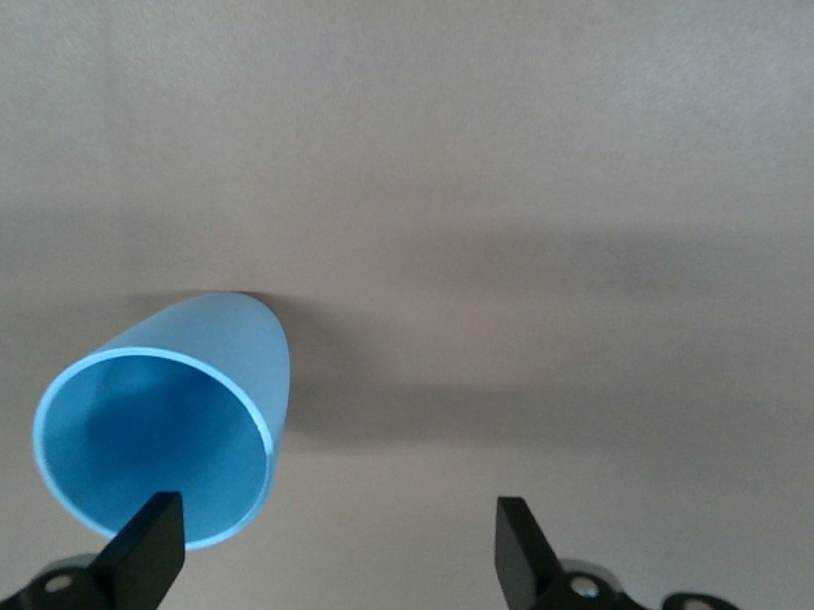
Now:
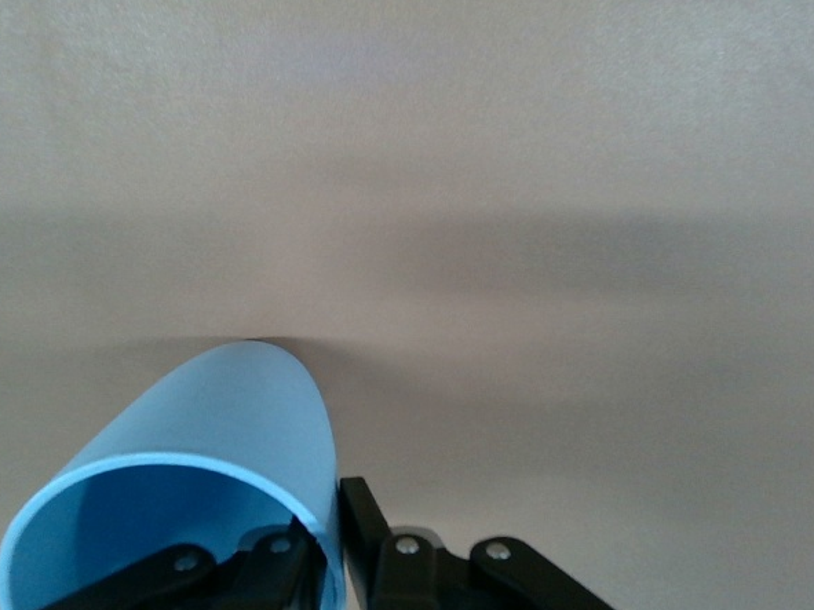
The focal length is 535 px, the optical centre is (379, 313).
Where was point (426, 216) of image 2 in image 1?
[405, 217]
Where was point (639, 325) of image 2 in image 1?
[576, 310]
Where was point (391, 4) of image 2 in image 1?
[381, 51]
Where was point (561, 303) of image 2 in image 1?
[513, 290]
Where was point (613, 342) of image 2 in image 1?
[555, 323]
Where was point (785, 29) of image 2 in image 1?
[687, 81]
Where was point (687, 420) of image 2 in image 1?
[616, 390]
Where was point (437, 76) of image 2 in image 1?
[416, 107]
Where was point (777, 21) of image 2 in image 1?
[680, 74]
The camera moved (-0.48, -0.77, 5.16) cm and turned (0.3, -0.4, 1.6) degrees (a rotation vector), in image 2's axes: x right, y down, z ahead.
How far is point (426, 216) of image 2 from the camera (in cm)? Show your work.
Same point in image 1: (405, 217)
Lens distortion: small
Corrected for the turn = (405, 217) rotated by (-0.3, 0.4, -1.6) degrees = (406, 219)
Disparity in x = 406 - 426 = -20 px
Pixels from centre = 406 - 379 = 27 px
Depth = (focal length * move right - pixels from centre * move ahead) / disparity = (535 * (-0.48) - 27 * 5.16) / (-20) = (-256.8 - 139.32) / (-20) = -396.12 / (-20) = 19.8 cm
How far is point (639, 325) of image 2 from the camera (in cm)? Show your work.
Same point in image 1: (576, 310)
Lens distortion: small
Corrected for the turn = (576, 310) rotated by (-0.3, 0.4, -1.6) degrees = (580, 307)
Disparity in x = 580 - 639 = -59 px
Pixels from centre = 580 - 379 = 201 px
Depth = (focal length * move right - pixels from centre * move ahead) / disparity = (535 * (-0.48) - 201 * 5.16) / (-59) = (-256.8 - 1037.16) / (-59) = -1293.96 / (-59) = 21.9 cm
